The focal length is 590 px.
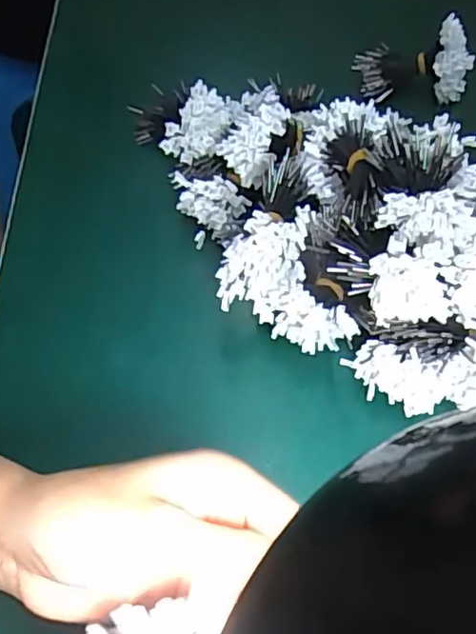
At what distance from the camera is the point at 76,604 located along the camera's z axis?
0.20m

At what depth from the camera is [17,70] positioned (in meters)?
1.12

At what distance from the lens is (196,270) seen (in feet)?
1.31

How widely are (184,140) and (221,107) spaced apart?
0.118ft

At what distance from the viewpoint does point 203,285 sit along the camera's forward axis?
1.275 ft

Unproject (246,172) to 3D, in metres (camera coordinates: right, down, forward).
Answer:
(0.007, -0.094, 0.407)

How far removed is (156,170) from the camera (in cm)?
46.7

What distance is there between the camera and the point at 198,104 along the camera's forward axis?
0.43 m

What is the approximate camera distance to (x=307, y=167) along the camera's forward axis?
0.39 meters

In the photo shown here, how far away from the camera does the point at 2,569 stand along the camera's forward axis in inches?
8.23

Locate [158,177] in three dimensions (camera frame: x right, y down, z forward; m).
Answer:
(-0.058, -0.102, 0.460)

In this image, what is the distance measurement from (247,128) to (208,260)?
0.291ft

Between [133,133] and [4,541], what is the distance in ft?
1.19

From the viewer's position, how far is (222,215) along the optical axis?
0.41 m

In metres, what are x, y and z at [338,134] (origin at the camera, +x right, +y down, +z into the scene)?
(0.063, -0.111, 0.374)
